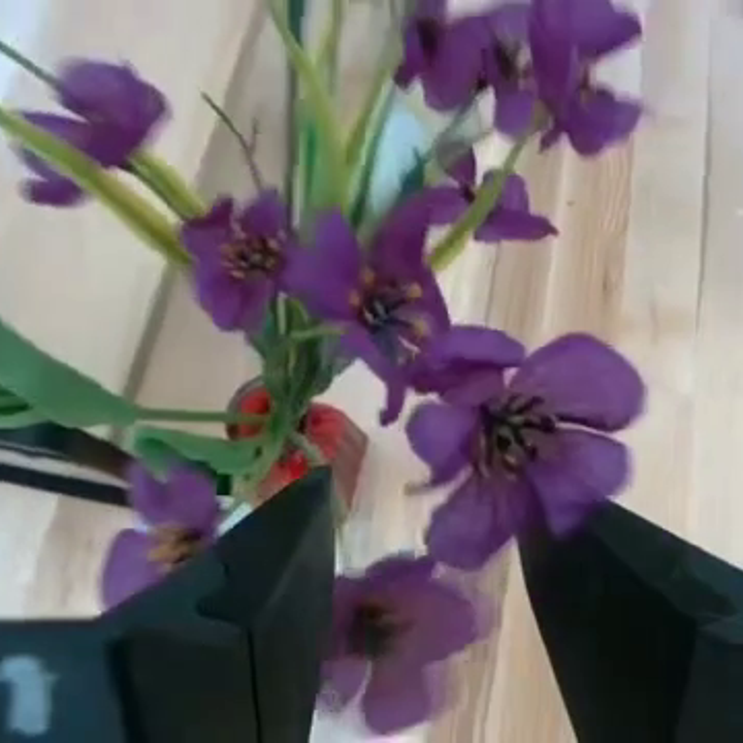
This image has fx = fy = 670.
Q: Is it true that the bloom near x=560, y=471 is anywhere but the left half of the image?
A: yes
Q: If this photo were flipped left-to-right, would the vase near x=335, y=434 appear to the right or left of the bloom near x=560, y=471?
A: right
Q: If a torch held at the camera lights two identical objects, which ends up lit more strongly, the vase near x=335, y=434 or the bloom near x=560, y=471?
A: the bloom
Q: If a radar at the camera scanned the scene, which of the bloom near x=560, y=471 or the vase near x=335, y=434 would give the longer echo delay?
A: the vase
